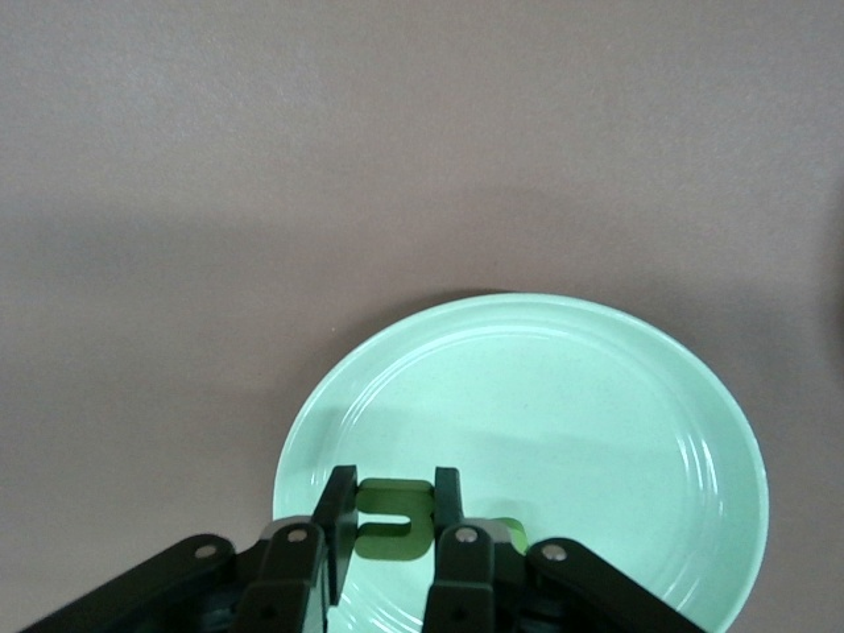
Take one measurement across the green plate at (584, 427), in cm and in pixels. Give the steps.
Physical size ~ 17.6 cm
Edges: (323, 380), (766, 497)
Apparent size = sqrt((766 - 323)**2 + (497 - 380)**2) = 458 px
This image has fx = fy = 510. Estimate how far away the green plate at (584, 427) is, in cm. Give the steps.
Depth = focal length * physical size / apparent size = 510 * 17.6 / 458 = 19.6 cm
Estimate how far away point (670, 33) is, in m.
0.185
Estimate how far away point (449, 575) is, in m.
0.099
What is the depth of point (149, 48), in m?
0.199
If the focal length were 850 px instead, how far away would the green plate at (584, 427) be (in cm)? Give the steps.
Depth = focal length * physical size / apparent size = 850 * 17.6 / 458 = 32.7 cm
